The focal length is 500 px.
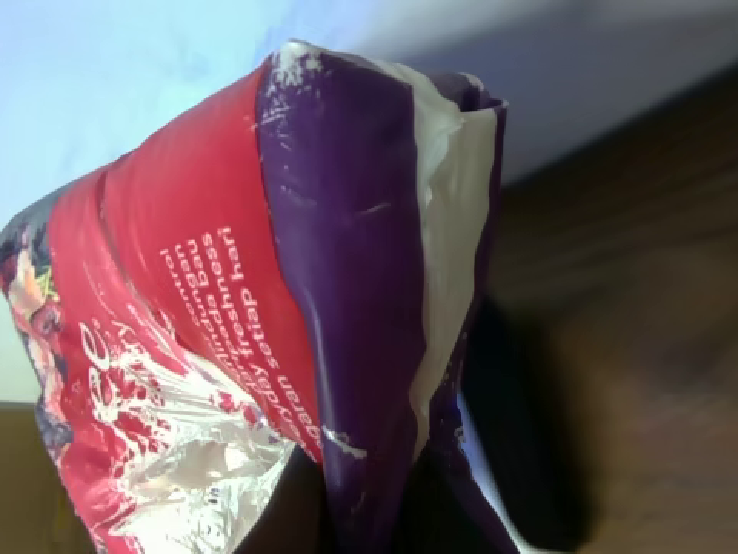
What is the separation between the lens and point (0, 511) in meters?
0.739

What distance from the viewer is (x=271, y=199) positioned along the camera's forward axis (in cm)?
6.9

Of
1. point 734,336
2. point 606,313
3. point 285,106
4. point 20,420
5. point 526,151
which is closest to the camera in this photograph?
point 285,106

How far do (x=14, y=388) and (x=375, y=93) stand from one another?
2.793 feet

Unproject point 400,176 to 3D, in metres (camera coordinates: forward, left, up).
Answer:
(0.066, -0.004, 0.013)

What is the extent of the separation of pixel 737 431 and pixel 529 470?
0.074 meters

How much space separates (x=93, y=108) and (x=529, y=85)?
0.170 metres

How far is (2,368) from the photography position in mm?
592

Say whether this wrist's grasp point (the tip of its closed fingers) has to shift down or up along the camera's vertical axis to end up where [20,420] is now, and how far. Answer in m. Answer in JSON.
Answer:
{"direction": "down", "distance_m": 0.199}

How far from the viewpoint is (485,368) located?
0.760 ft

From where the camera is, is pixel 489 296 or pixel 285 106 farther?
pixel 489 296

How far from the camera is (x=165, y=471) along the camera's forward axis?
11.5cm

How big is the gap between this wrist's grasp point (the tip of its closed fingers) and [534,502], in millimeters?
138

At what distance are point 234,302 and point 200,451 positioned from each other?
0.047 metres

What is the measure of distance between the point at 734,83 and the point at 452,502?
0.665ft

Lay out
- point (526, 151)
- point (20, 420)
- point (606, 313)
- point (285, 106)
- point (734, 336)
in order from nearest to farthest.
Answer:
point (285, 106) → point (734, 336) → point (606, 313) → point (526, 151) → point (20, 420)

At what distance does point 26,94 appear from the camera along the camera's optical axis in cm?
18.8

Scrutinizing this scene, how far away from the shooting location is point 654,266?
196 millimetres

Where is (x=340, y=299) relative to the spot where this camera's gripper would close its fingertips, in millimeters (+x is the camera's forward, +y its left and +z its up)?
(-30, 0, 32)

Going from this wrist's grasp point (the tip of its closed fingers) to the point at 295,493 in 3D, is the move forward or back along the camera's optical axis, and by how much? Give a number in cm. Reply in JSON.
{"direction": "back", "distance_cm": 2.9}

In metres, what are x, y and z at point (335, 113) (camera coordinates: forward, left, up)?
(0.064, 0.004, 0.021)

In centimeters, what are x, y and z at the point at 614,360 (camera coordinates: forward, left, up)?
(19.9, -9.6, -3.3)

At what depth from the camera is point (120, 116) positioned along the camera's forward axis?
19.6 centimetres

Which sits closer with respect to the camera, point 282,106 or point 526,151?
point 282,106

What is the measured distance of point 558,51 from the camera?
177mm

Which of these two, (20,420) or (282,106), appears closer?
(282,106)

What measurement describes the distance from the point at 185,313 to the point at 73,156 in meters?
0.176
